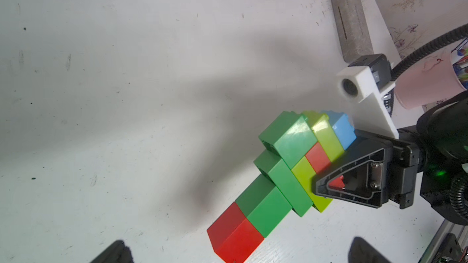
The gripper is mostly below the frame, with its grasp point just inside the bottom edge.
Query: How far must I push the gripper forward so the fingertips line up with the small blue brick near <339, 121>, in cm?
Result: 14.6cm
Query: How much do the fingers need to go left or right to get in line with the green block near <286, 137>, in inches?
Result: right: 1.7in
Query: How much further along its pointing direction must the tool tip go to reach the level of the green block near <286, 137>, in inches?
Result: 4.5in
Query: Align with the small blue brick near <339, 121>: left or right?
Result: right
